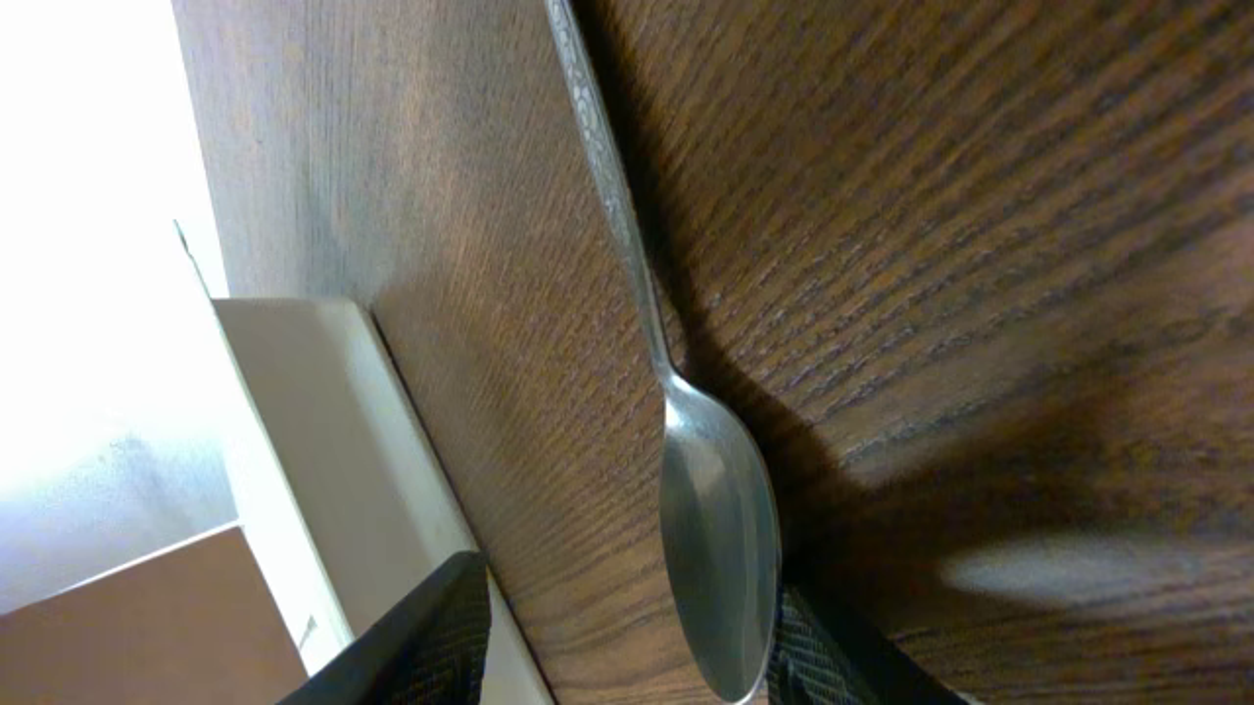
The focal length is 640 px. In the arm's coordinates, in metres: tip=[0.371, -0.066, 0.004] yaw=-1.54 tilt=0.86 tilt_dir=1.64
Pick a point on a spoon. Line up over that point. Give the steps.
Spoon: at (720, 525)
Spot straight below the gripper: (680, 544)
Error right in the picture: about 0.007 m
Error up in the picture: about 0.008 m
Picture right, in the arm's axes = (cos(yaw), sin(yaw)) = (cos(-1.54), sin(-1.54)) = (0.031, -1.000)
Picture up, in the arm's axes = (-sin(yaw), cos(yaw)) = (1.000, 0.031)
Move = error right * picture right + error up * picture up = 0.007 * (0.031, -1.000) + 0.008 * (1.000, 0.031) = (0.008, -0.007) m
Target = tip + move = (0.371, -0.066) + (0.008, -0.007) = (0.379, -0.073) m
Distance to move = sqrt(0.008^2 + (-0.007)^2) = 0.011 m
Already lined up (within 0.02 m)? 0.011 < 0.02, so yes
